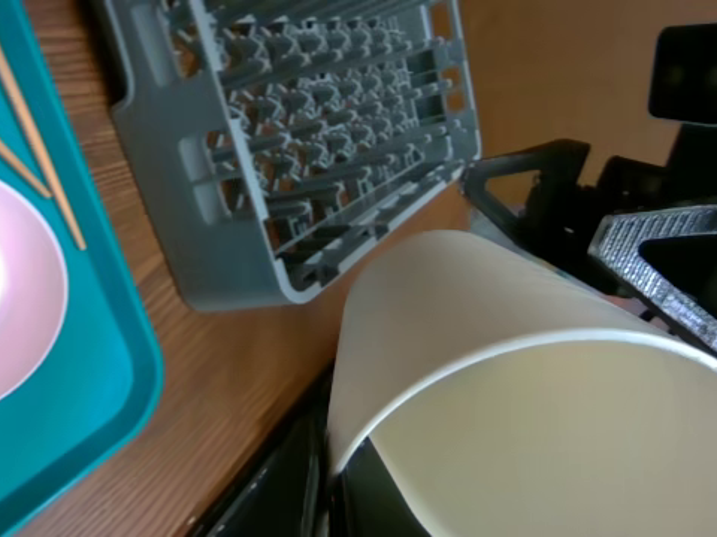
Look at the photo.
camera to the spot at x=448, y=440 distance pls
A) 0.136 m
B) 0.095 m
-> A) 0.136 m
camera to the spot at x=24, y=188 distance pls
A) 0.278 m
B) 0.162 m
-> A) 0.278 m
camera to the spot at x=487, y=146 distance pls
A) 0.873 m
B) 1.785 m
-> A) 0.873 m
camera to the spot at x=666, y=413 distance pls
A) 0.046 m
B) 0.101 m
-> B) 0.101 m
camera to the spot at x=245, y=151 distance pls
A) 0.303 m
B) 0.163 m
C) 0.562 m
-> A) 0.303 m
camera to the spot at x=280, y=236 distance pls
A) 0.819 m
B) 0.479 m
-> B) 0.479 m
